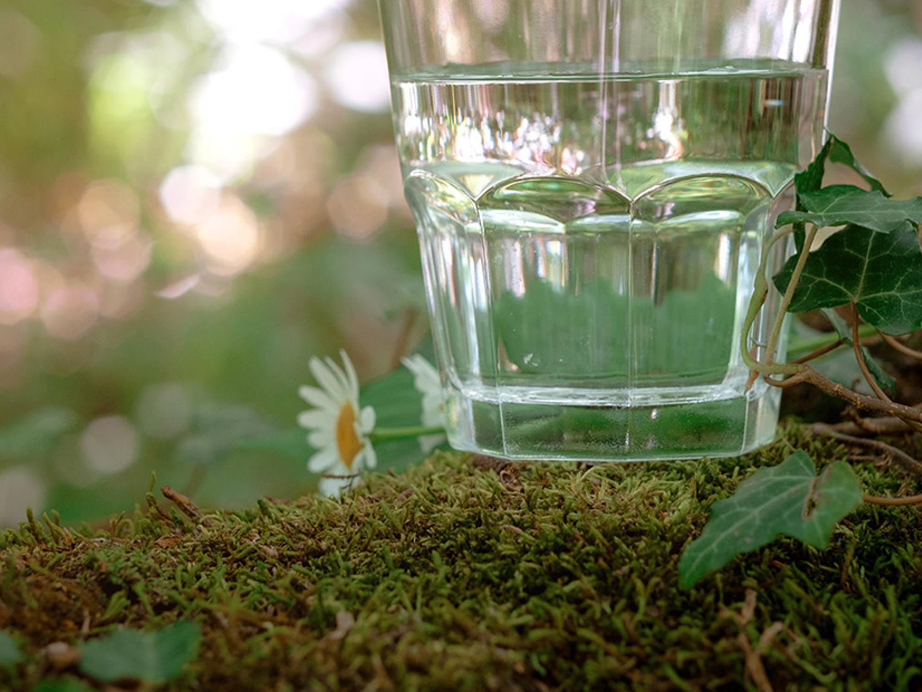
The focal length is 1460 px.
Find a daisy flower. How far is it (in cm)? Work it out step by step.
Location: (336, 424)
Edges: (329, 360), (344, 489)
Apparent size = sqrt((344 - 329)^2 + (489 - 360)^2) = 130 px
Actual size: about 2.9 cm
Distance = focal length * actual size / apparent size = 1460 * 2.9 / 130 = 32.6 cm
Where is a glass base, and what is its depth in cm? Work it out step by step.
Location: (612, 421)
Edges: (447, 424), (776, 421)
Apparent size = sqrt((776 - 447)^2 + (424 - 421)^2) = 329 px
Actual size: about 6.3 cm
Distance = focal length * actual size / apparent size = 1460 * 6.3 / 329 = 28.0 cm
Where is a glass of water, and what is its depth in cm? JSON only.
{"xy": [606, 178], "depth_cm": 27.5}
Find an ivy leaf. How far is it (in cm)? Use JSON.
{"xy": [867, 210], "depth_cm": 24.4}
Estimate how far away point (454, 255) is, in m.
0.293
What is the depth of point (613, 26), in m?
0.265
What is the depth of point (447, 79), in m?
0.275
